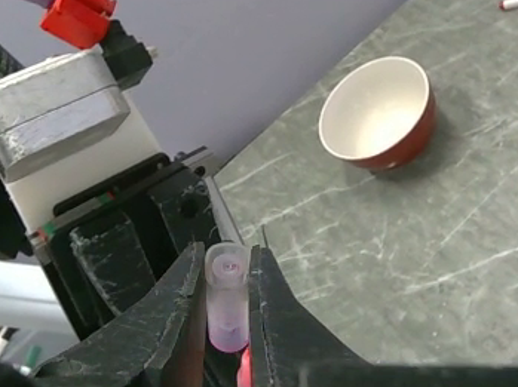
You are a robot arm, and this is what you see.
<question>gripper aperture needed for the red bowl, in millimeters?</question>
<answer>Around 117 millimetres.</answer>
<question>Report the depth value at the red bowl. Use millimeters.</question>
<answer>Around 597 millimetres.</answer>
